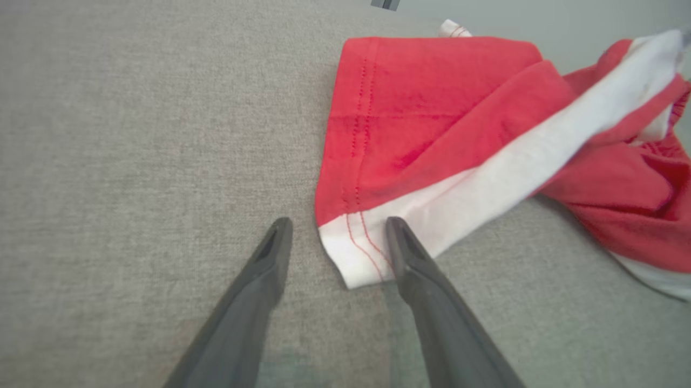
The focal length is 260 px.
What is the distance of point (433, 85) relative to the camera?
0.127m

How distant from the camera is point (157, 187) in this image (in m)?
0.093

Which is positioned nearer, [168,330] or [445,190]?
[168,330]

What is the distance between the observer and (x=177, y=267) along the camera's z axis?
82mm

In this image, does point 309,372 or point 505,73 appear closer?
point 309,372

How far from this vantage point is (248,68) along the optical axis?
14.2 centimetres

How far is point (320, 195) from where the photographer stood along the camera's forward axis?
0.357 ft

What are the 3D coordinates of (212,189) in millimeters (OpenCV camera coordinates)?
(-50, -6, 98)

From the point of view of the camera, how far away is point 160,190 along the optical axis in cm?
9.2

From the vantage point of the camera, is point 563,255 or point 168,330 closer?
point 168,330

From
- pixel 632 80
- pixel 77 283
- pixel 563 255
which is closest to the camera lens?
pixel 77 283

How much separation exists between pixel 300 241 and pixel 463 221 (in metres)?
0.065

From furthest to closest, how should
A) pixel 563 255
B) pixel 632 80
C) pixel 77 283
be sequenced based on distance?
pixel 563 255
pixel 632 80
pixel 77 283

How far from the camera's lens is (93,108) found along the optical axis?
102 mm

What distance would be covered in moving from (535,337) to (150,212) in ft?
0.529

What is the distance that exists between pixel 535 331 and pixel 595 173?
0.080 m

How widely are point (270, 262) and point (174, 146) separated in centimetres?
6.5

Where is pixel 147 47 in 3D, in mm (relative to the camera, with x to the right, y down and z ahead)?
(-102, -81, 130)

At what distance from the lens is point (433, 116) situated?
0.417 feet

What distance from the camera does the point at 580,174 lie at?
0.124 meters

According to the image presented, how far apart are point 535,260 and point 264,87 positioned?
166mm

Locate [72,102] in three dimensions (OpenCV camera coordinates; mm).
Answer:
(-111, -41, 100)

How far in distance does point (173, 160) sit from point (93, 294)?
0.051m
